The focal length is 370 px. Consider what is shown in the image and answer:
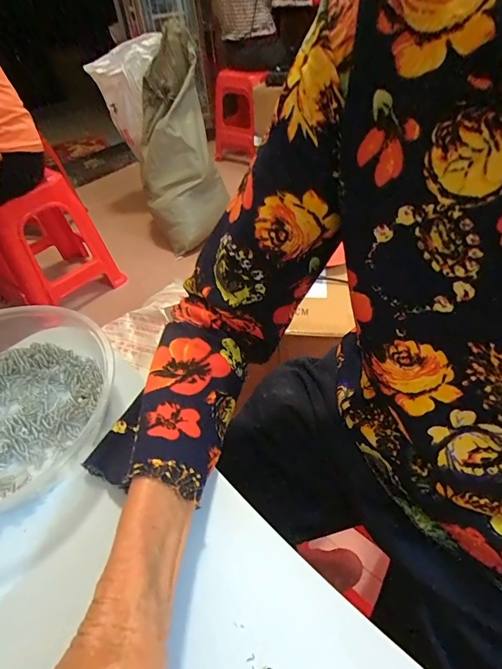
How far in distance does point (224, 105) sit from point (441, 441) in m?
2.71

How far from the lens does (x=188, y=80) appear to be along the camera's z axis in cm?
153.3

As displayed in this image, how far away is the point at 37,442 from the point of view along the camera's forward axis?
0.957ft

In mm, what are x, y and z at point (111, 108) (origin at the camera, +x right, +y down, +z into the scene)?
(-629, -1024, 1692)

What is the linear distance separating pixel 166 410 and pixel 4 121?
1.23 m

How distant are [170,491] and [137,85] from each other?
5.996ft

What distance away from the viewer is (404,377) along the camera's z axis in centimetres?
27.5

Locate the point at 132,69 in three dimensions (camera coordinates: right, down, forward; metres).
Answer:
(-0.499, -1.114, 1.570)

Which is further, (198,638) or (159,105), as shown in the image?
(159,105)

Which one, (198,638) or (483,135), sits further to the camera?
(198,638)

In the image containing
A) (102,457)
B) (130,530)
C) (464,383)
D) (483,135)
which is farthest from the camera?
(102,457)

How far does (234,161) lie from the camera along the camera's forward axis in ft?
8.69

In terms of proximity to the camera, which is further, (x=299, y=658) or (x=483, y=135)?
(x=299, y=658)

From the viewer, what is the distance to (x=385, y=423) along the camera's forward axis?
346 mm

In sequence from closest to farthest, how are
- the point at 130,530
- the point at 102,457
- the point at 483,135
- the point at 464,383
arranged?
the point at 483,135 → the point at 130,530 → the point at 464,383 → the point at 102,457

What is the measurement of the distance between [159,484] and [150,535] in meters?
0.03

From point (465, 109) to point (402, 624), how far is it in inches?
15.28

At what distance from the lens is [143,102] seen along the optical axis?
5.229 ft

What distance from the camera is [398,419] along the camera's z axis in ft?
0.95

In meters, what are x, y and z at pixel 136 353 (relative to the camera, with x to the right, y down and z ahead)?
(-0.332, 0.055, 1.084)

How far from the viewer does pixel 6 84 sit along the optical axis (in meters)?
1.07

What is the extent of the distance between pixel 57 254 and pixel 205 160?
0.84 metres

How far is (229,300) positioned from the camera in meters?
0.29
